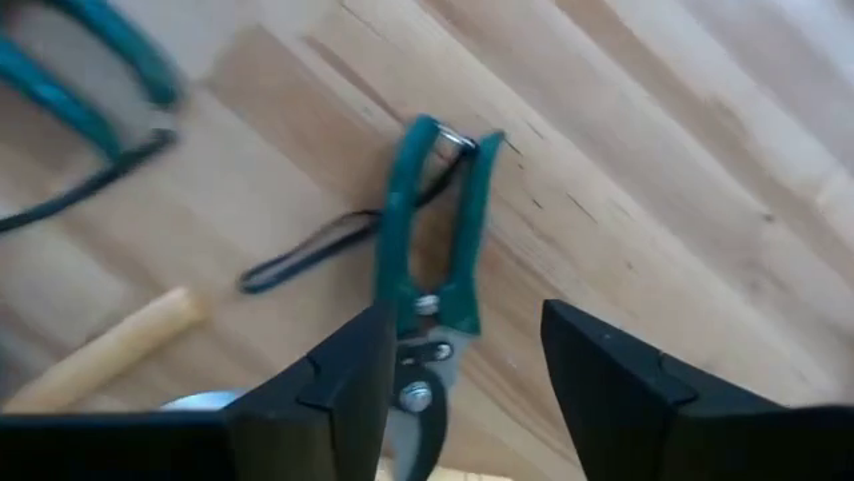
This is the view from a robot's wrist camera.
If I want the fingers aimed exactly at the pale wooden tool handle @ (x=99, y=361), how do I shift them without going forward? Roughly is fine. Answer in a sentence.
You'd go 152 mm to the left and 55 mm down.

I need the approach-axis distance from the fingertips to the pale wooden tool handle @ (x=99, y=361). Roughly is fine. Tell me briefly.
53 mm in the pointing direction.

